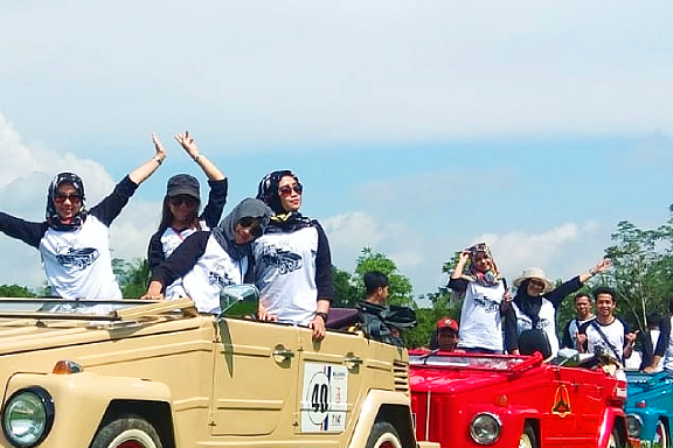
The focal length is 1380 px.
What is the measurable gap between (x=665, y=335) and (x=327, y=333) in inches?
337

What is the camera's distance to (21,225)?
8.55m

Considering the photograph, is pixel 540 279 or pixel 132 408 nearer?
pixel 132 408

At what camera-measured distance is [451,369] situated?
10951 mm

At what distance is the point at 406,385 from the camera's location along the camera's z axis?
9.19 metres

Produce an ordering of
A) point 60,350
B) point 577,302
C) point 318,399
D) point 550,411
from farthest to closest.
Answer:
point 577,302, point 550,411, point 318,399, point 60,350

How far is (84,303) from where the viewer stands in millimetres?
7321

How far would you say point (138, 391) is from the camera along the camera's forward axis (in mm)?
6301

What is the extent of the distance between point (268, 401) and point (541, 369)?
12.8ft

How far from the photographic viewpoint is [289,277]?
8.53m

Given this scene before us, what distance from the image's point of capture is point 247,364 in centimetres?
732

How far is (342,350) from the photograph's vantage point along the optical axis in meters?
8.35

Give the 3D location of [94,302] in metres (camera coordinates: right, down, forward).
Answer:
(-1.28, 0.42, 7.25)

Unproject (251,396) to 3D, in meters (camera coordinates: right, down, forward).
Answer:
(-0.45, 0.92, 7.36)

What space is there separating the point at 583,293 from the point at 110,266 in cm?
701

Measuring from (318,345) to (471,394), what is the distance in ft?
7.96

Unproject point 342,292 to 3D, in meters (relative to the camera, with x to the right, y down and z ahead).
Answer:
(0.30, 3.27, 65.85)

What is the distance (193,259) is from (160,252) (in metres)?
0.50

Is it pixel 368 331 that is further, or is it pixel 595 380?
pixel 595 380

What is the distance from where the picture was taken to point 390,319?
9362 mm

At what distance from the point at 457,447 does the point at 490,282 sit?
233cm

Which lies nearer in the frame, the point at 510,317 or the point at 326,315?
the point at 326,315

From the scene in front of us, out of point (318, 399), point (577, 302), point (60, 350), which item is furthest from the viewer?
point (577, 302)
